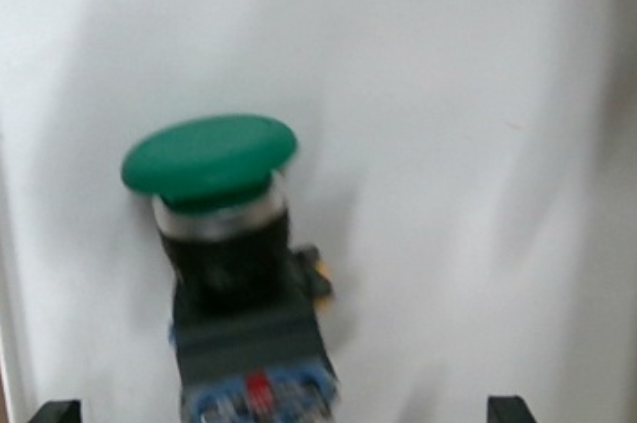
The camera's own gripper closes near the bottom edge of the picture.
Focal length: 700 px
How do I reposition the tool tip sideways and up or down so it's aimed at the button at (x=223, y=282)? (Unit: cm) A rough figure will do. Don't use digits.
Answer: one centimetre to the left and three centimetres up
